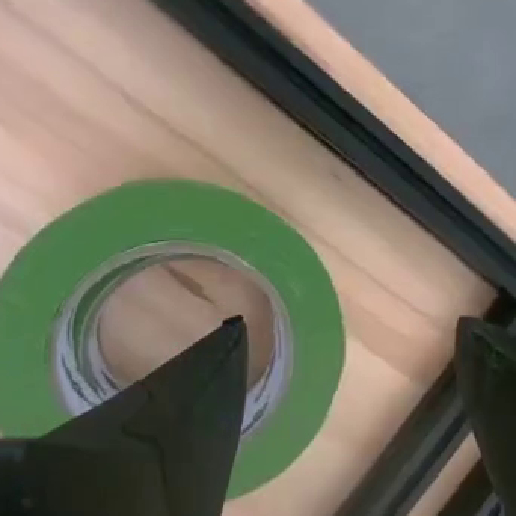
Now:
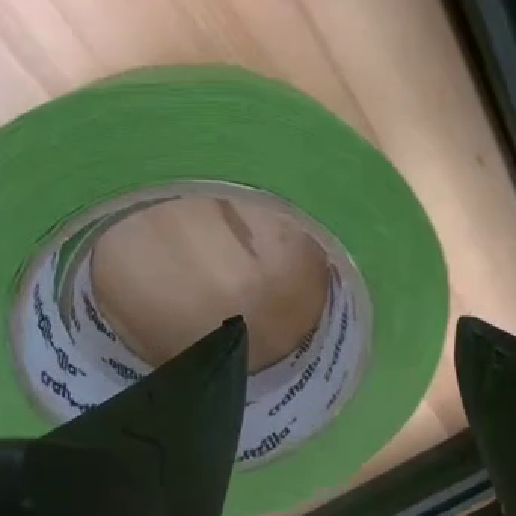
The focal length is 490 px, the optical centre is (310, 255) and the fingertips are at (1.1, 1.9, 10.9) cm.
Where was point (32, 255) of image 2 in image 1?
[52, 331]
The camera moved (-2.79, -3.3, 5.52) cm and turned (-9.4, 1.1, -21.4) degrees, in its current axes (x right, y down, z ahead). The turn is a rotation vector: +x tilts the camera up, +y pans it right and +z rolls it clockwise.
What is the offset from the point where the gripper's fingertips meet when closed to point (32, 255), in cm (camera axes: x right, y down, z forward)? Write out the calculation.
In image 1: (52, 331)
Lens distortion: small
Corrected for the turn = (52, 331) rotated by (9.4, -1.1, 21.4) degrees = (44, 150)
Shift in y = 150 − 255 = -105 px
Pixels from centre = 150 − 255 = -105 px
Depth = (focal length × move down − pixels from centre × move ahead) ÷ shift = (490 × (-3.3) − (-105) × 5.52) ÷ (-105) = (-1617 − (-579.6)) ÷ (-105) = -1037.4 ÷ (-105) = 9.9 cm
Right of the camera = (x − centre x) × depth ÷ focal length = (32 − 310) × 9.9 ÷ 490 = -5.6 cm
Down from the camera = (y − centre y) × depth ÷ focal length = (255 − 255) × 9.9 ÷ 490 = 0.0 cm
From the fingertips = (right, down, depth) − fingertips = (-5.6, 0.0, 9.9) − (1.1, 1.9, 10.9) = (-6.7, -1.9, -1.0) cm
Is that point where the fingertips would close? no
